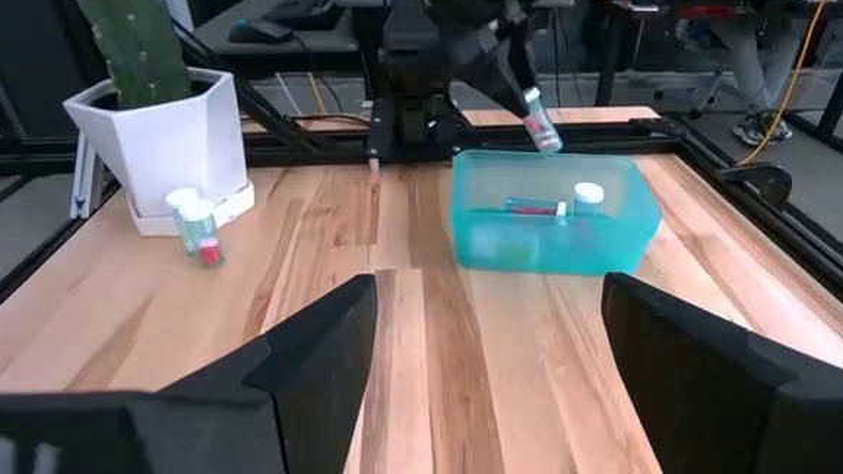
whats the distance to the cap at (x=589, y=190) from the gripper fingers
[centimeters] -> 35cm.
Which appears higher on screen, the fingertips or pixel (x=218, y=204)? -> Pixel (x=218, y=204).
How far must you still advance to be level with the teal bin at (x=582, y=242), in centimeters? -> 28cm.
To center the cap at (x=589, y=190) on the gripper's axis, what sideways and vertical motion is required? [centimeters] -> 12cm right and 8cm down.
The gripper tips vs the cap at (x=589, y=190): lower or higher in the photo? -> Lower.
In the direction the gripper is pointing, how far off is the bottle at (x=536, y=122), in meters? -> 0.33m.
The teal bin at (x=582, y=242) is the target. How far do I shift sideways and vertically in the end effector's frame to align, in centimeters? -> 10cm right and 11cm down.
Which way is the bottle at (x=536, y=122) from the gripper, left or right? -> Right.
